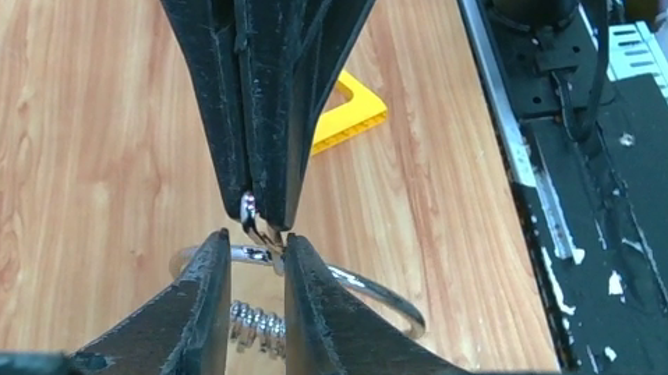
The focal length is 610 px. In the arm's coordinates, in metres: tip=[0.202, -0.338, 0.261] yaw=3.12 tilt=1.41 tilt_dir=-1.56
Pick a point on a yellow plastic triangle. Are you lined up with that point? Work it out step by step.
Yellow plastic triangle: at (361, 113)
Going straight down, the gripper lands at: (257, 246)
Offset right in the picture: about 0.034 m
Offset up in the picture: about 0.200 m
Picture right, in the arm's axes = (cos(yaw), sin(yaw)) = (cos(3.12), sin(3.12)) = (-1.000, 0.022)
Picture up, in the arm's axes = (-sin(yaw), cos(yaw)) = (-0.022, -1.000)
Move = offset right * picture right + offset up * picture up = 0.034 * (-1.000, 0.022) + 0.200 * (-0.022, -1.000) = (-0.038, -0.199) m
Target = tip + move = (0.202, -0.338) + (-0.038, -0.199) = (0.164, -0.537) m
Length of the move = sqrt((-0.038)^2 + (-0.199)^2) = 0.203 m
Lined up (within 0.02 m)? 0.203 >= 0.02, so no
